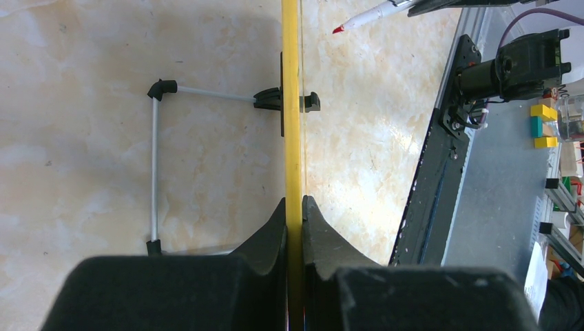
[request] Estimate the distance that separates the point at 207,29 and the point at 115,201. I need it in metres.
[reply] 0.175 m.
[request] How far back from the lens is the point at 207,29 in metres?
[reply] 0.282 m.
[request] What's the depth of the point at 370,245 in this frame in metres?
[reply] 0.402 m.
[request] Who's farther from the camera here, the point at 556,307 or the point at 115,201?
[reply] The point at 556,307.
